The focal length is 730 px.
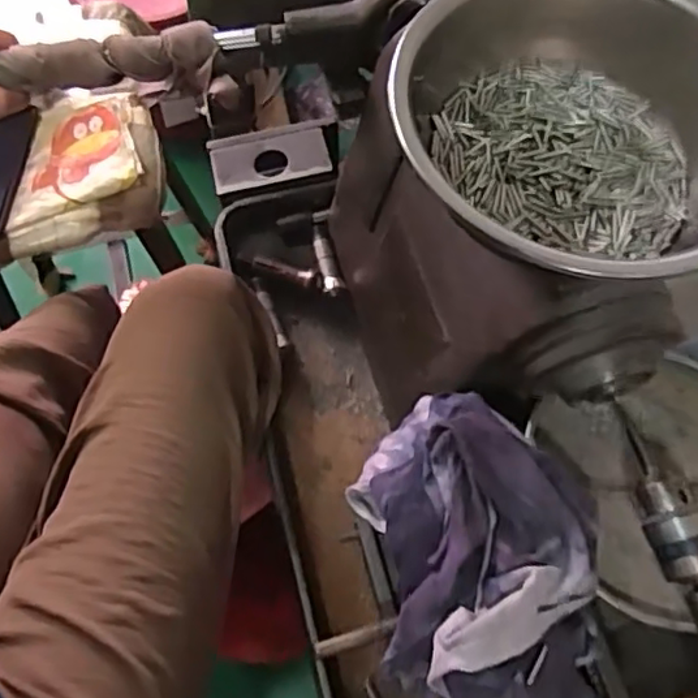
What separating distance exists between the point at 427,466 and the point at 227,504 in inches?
6.08

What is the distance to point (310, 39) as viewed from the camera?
1.590 feet

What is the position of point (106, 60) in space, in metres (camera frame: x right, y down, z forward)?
(-0.172, -0.204, 0.483)

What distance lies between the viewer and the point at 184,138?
1463 mm

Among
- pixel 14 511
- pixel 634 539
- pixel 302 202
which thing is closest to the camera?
pixel 634 539

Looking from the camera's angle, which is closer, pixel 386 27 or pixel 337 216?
pixel 386 27

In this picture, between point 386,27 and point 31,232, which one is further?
point 31,232

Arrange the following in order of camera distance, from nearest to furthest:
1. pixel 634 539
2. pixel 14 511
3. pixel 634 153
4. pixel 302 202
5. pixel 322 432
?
pixel 634 153
pixel 634 539
pixel 14 511
pixel 322 432
pixel 302 202

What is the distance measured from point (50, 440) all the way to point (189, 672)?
0.245 meters

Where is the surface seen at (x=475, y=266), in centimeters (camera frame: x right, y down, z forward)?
(7.3, -5.0, 42.9)

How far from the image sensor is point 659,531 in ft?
1.238

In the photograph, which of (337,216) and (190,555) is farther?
(337,216)

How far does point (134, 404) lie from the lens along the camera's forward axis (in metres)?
0.474

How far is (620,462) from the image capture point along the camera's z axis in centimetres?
45.2

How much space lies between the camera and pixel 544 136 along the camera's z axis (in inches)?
15.28

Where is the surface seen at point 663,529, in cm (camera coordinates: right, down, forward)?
(14.7, 8.2, 37.6)

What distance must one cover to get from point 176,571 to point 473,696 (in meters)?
0.179

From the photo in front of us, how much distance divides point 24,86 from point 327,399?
346mm

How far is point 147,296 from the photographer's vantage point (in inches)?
20.68

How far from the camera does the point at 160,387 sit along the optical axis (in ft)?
1.587

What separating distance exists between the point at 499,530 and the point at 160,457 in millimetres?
206

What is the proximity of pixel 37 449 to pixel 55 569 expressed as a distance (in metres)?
0.173

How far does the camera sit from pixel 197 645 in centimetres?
44.0
